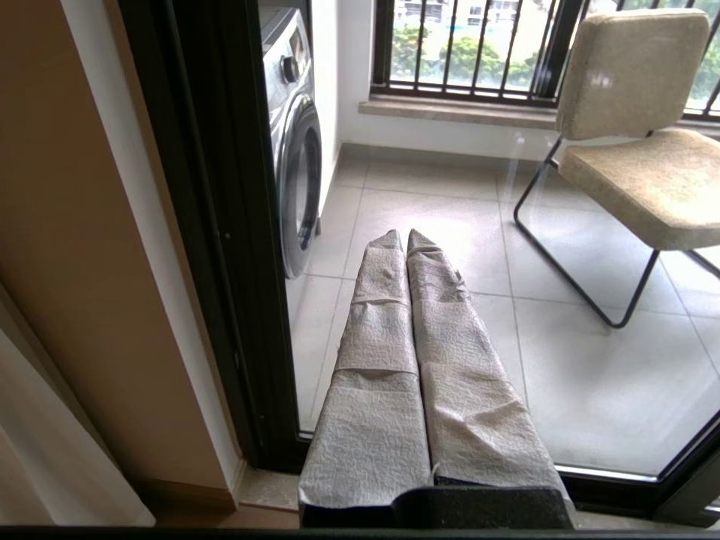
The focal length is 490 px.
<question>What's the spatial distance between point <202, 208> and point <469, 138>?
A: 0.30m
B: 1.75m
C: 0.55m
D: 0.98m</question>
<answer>B</answer>
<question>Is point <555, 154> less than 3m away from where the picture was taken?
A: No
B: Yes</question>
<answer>B</answer>
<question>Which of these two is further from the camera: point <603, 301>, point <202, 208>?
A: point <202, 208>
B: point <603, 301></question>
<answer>B</answer>
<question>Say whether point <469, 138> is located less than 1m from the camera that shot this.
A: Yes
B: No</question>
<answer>B</answer>
